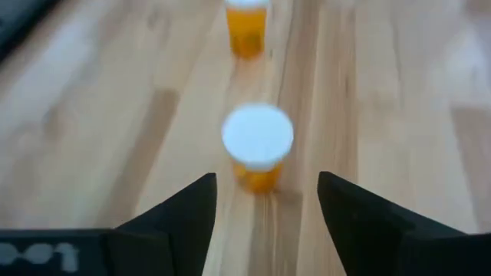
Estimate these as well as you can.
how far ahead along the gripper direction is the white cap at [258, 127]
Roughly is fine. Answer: 0.05 m.
